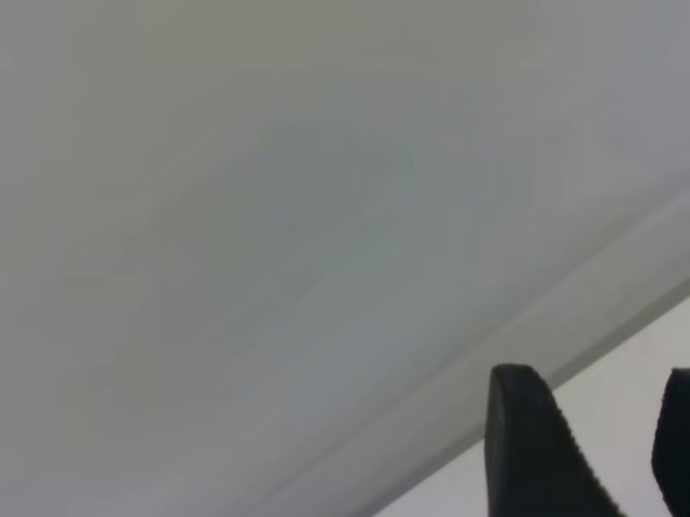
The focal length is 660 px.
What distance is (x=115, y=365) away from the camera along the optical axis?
0.45 meters

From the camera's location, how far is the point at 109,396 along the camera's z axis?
18.19 inches

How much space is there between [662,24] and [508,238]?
19.0 cm

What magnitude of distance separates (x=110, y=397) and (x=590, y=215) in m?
0.41

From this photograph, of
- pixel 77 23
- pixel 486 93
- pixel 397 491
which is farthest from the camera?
pixel 397 491

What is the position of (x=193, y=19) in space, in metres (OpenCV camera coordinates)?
(-0.082, -0.128, 0.343)

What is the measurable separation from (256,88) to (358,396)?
0.30 meters

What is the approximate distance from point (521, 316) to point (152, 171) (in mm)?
367

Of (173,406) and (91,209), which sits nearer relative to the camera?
(91,209)

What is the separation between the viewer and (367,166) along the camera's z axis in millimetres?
438

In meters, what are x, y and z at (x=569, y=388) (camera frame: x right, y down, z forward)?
(0.187, 0.104, 0.572)

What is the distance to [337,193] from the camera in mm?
440

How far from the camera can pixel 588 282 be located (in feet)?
2.02

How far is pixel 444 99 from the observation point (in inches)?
17.08

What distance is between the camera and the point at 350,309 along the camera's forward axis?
0.51 metres

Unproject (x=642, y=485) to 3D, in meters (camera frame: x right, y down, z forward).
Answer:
(0.215, 0.162, 0.497)

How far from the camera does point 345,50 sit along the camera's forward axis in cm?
38.5

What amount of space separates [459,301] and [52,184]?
13.03 inches

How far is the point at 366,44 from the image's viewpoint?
389mm

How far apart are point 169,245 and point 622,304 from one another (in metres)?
0.42

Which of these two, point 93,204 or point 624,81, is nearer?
point 93,204

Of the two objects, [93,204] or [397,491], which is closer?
[93,204]

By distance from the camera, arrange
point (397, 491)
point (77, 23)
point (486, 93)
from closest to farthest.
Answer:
point (77, 23), point (486, 93), point (397, 491)
